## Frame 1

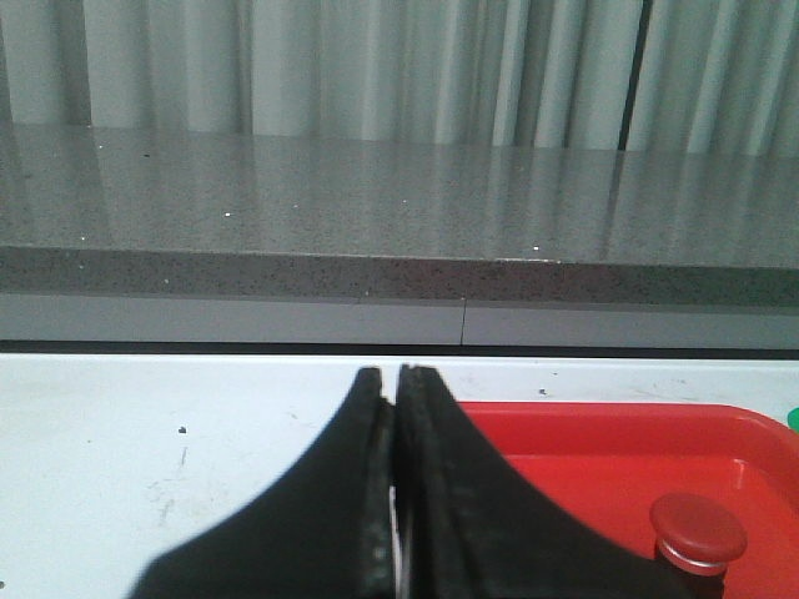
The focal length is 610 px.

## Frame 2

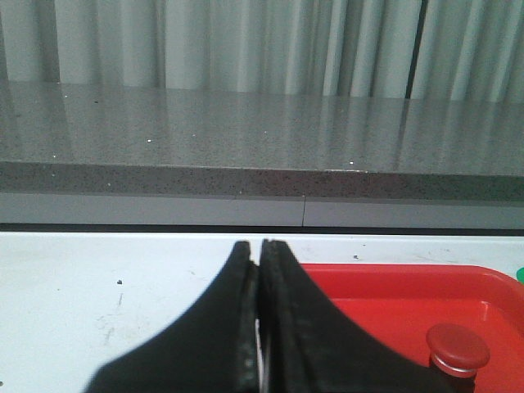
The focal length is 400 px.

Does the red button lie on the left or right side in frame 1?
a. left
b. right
b.
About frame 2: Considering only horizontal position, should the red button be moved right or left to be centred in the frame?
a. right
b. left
b.
